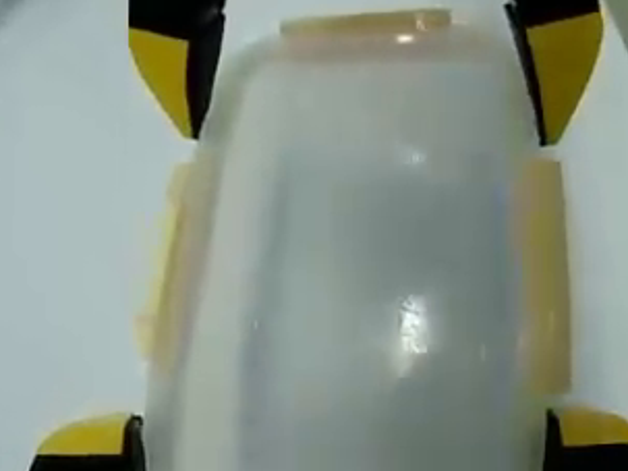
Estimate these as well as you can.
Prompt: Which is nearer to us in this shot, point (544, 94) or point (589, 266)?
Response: point (544, 94)

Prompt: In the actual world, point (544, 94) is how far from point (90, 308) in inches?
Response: I'd say 9.3 in.

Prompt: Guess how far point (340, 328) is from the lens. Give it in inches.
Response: It's 6.7 in away.

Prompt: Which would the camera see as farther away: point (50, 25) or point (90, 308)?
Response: The more distant is point (50, 25).

